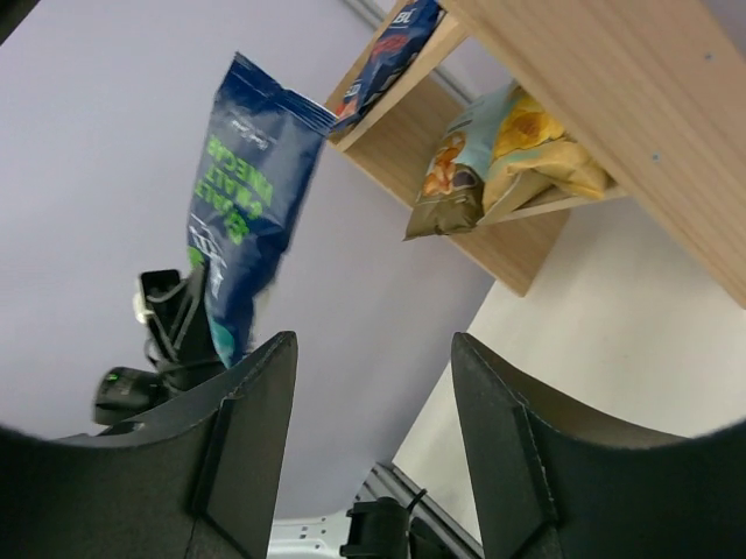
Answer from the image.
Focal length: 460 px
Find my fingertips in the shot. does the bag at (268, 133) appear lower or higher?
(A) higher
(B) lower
(A)
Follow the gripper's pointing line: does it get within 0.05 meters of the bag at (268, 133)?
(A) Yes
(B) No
(B)
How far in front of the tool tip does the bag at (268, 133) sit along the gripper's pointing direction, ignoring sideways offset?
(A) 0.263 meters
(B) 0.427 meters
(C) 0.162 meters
(C)
